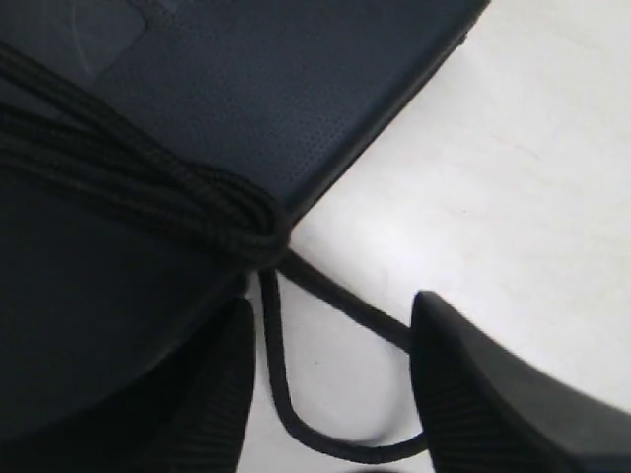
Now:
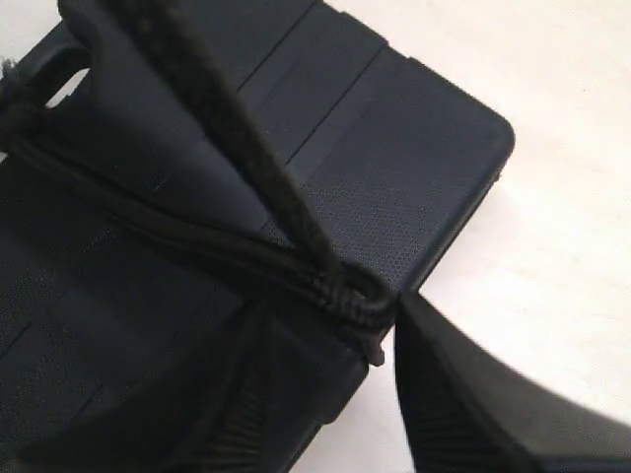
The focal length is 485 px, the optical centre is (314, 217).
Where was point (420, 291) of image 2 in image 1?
[339, 182]
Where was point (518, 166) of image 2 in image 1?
[488, 25]
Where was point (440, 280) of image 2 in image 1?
[365, 170]
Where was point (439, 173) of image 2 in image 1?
[376, 20]
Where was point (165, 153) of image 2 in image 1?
out of view
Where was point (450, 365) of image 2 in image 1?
on the gripper
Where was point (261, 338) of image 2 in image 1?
on the gripper
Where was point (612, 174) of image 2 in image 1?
[600, 51]
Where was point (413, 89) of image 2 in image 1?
out of view
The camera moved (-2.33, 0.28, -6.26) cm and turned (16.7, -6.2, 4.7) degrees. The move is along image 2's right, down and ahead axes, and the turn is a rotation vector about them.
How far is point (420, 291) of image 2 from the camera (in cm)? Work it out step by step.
Same point in image 1: (339, 182)
Lens distortion: small
Corrected for the turn = (339, 182) rotated by (-16.7, 6.2, -4.7) degrees = (396, 321)
Parallax in y = 321 - 291 = 30 px
Pixels from centre = 321 - 217 = 104 px
Depth = (focal length * move down - pixels from centre * move ahead) / parallax = (485 * 0.28 - 104 * (-6.26)) / 30 = (135.8 - (-651.04)) / 30 = 786.84 / 30 = 26.2 cm
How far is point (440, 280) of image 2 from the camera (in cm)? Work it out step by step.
Same point in image 1: (365, 170)
Lens distortion: small
Corrected for the turn = (365, 170) rotated by (-16.7, 6.2, -4.7) degrees = (422, 307)
Parallax in y = 307 - 280 = 27 px
Pixels from centre = 307 - 217 = 90 px
Depth = (focal length * move down - pixels from centre * move ahead) / parallax = (485 * 0.28 - 90 * (-6.26)) / 27 = (135.8 - (-563.4)) / 27 = 699.2 / 27 = 25.9 cm
